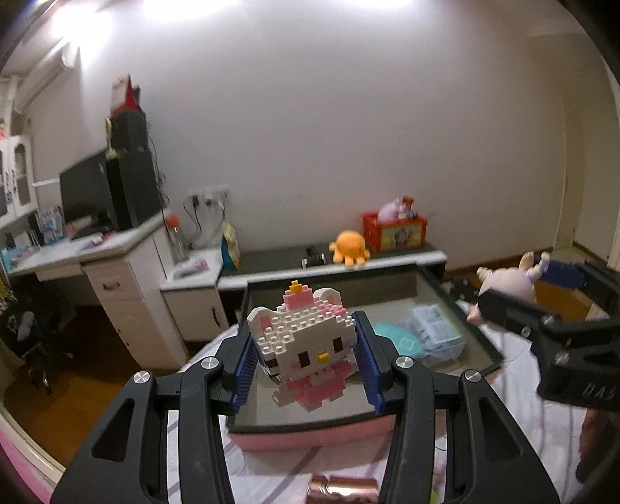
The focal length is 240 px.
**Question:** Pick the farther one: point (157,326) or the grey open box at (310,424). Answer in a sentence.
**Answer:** Of point (157,326) and the grey open box at (310,424), the one sitting further away is point (157,326).

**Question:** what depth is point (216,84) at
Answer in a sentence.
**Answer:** In this image, the depth of point (216,84) is roughly 37.3 inches.

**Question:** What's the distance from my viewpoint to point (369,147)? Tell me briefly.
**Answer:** The distance from the camera to point (369,147) is 46.7 inches.

